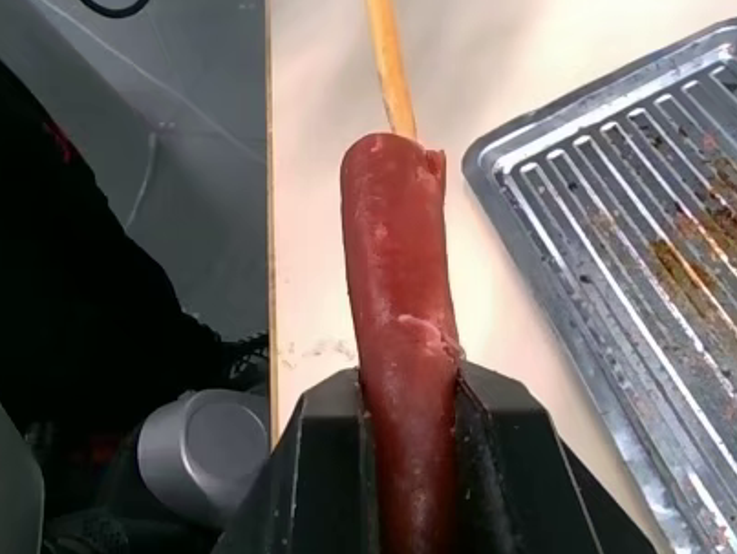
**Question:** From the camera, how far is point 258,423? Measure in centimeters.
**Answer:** Approximately 45.8 centimeters.

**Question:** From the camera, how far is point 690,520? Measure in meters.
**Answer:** Maybe 0.213 meters.

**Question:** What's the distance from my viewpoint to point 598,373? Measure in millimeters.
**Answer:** Looks like 247 millimeters.

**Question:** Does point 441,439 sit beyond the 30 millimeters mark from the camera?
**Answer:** Yes.

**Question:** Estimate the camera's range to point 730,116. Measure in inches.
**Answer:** Roughly 11.1 inches.

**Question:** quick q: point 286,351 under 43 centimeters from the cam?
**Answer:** Yes.

